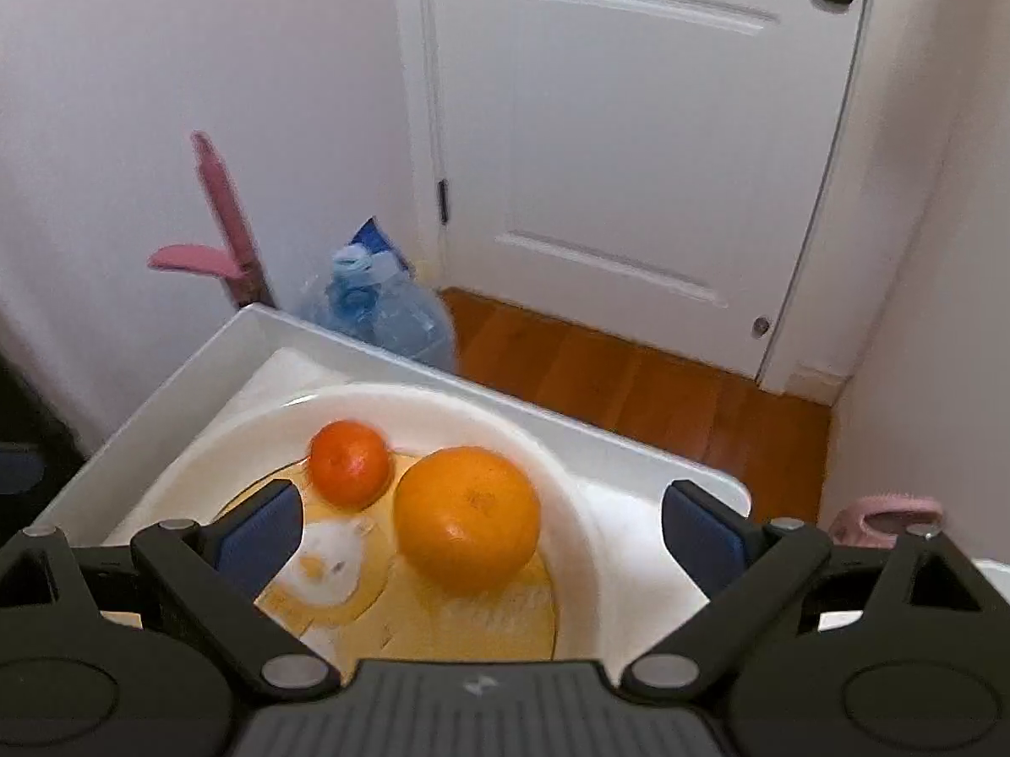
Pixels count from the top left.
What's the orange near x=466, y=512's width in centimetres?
approximately 5.8 cm
